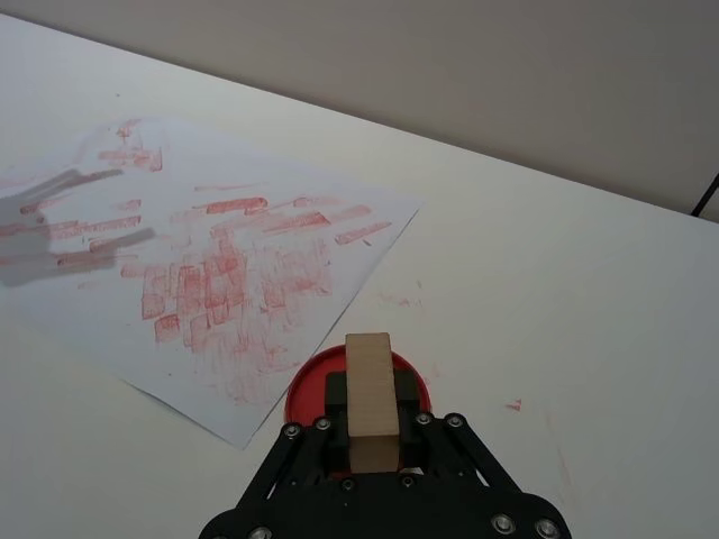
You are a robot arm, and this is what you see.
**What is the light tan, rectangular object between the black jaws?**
A wooden block

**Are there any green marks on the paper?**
No, none are green.

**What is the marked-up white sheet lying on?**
It is lying on a white tabletop.

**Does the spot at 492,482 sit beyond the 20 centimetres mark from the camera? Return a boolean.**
false

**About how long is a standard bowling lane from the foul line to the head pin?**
About 18 metres (60 feet)

